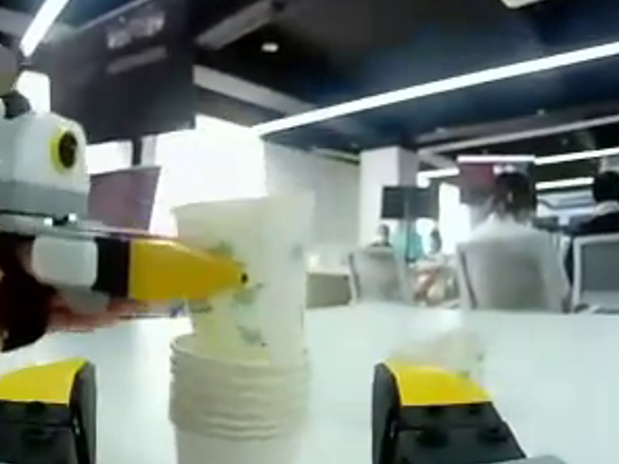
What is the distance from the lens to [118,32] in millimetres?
1014

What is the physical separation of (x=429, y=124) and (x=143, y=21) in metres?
5.378

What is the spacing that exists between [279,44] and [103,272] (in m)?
4.217

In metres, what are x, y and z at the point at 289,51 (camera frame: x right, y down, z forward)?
(-0.157, -1.764, 4.090)

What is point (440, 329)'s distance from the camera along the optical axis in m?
0.978

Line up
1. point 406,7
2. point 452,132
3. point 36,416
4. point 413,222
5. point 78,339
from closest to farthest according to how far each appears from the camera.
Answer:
1. point 36,416
2. point 78,339
3. point 406,7
4. point 413,222
5. point 452,132

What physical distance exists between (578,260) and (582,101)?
374.3cm

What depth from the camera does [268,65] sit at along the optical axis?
14.556 feet

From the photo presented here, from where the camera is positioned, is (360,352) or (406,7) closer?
(360,352)

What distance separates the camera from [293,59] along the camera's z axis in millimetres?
4272

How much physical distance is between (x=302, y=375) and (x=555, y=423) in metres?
0.335

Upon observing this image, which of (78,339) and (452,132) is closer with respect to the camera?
(78,339)

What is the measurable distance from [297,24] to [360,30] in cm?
57.0

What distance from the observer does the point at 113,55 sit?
1.027 meters

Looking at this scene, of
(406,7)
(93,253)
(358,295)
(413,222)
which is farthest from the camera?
(413,222)

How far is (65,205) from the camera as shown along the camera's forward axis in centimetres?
24.6

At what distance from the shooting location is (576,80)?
4091mm

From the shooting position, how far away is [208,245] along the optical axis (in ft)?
0.622

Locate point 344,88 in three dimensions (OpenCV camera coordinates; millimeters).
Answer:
(428, -1618, 4884)

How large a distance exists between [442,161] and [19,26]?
588.5 cm

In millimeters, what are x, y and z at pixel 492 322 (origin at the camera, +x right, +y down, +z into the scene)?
(450, 229, 1004)

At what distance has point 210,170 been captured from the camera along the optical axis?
577.5cm

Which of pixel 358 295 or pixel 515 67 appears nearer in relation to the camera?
pixel 358 295
